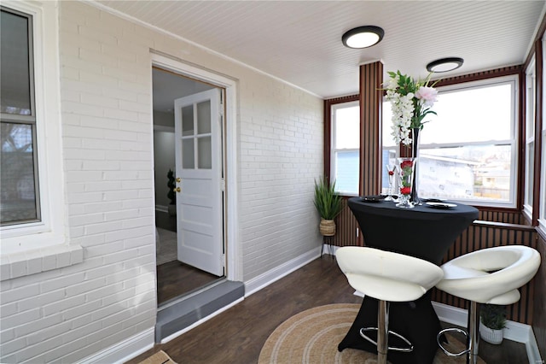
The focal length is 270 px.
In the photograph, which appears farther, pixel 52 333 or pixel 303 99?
pixel 303 99

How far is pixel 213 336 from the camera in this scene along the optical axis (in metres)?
2.34

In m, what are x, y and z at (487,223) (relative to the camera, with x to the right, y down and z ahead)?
(1.88, 0.36, 2.36)

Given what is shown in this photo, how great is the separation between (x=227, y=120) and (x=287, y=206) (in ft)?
4.65

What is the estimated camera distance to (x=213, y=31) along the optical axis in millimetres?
2266

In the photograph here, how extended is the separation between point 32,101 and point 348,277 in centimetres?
224

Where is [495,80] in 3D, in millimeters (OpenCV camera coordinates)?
(2586, -1176, 3129)

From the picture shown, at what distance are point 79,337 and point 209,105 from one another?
7.99 feet

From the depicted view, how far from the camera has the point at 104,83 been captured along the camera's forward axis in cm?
192

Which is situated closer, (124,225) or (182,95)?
(124,225)

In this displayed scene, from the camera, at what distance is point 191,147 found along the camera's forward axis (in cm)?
348

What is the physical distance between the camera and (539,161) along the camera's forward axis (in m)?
2.01

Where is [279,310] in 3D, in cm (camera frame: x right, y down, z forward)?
(7, 131, 274)

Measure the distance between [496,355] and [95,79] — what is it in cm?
359

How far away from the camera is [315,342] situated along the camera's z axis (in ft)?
7.32

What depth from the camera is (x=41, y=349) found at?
1.68 meters

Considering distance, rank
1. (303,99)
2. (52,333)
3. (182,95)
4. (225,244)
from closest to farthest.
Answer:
(52,333) → (225,244) → (303,99) → (182,95)

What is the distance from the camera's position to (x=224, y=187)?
308 centimetres

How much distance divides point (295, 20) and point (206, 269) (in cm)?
281

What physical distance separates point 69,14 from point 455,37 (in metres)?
3.00

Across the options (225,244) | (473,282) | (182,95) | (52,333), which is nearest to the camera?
(473,282)

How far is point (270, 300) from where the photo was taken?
9.68 feet
